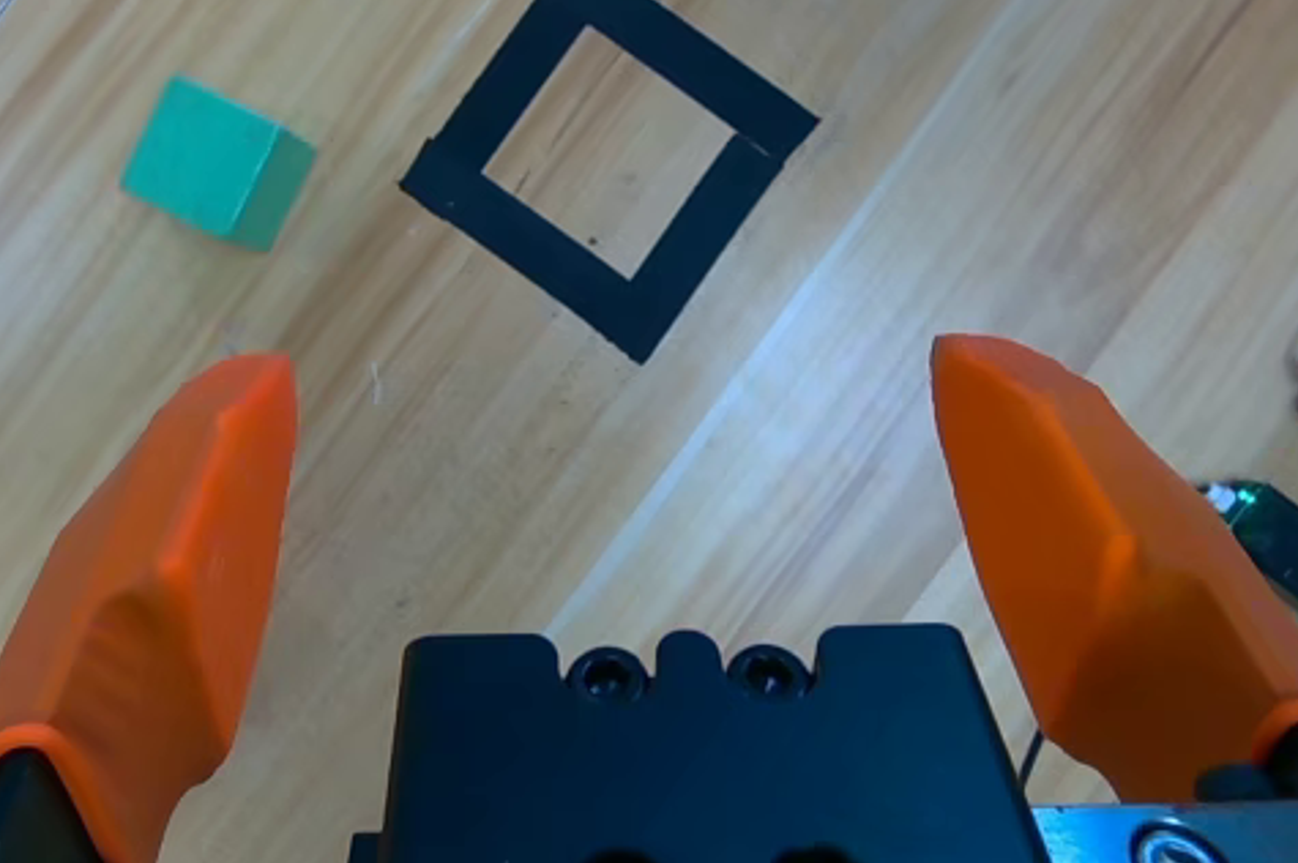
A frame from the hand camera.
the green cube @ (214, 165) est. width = 5.0 centimeters
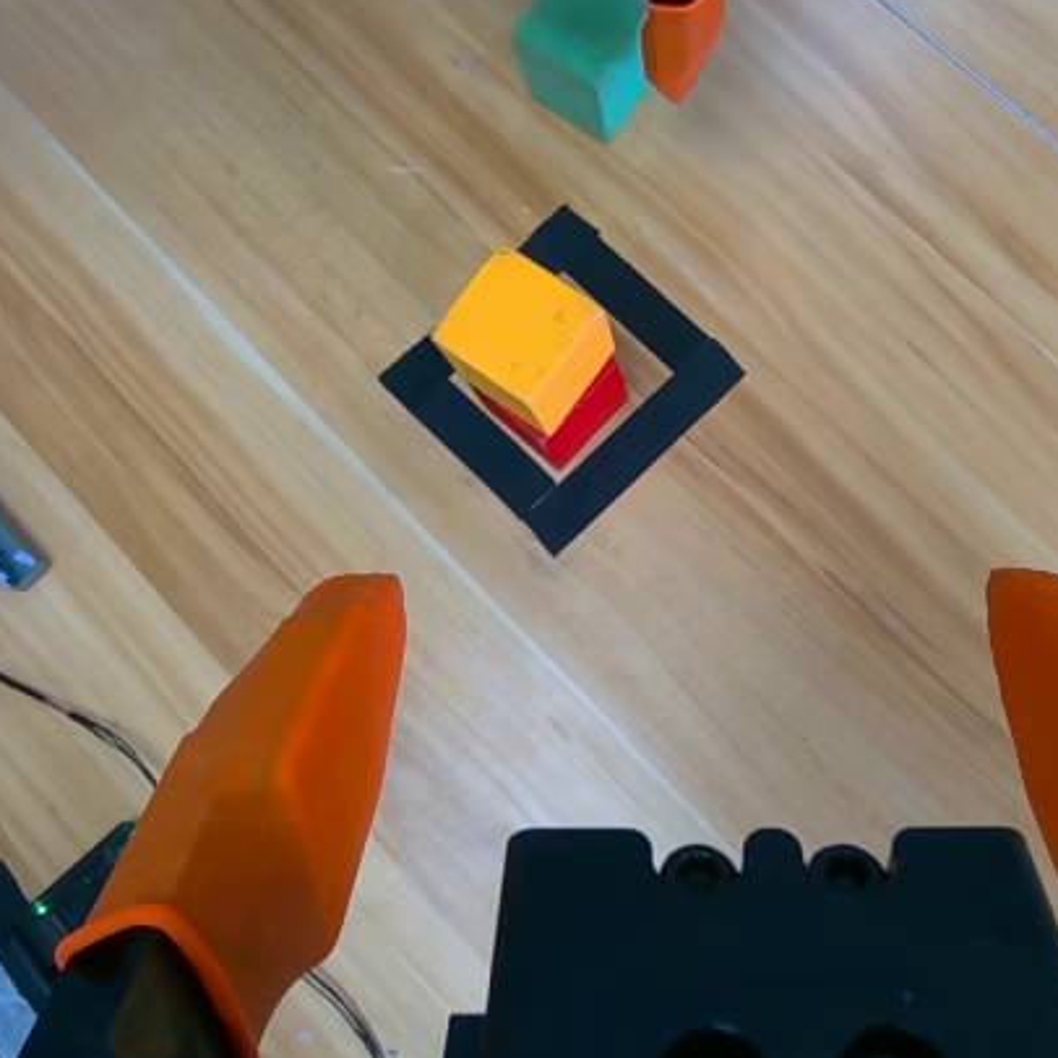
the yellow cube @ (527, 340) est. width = 4.8 centimeters
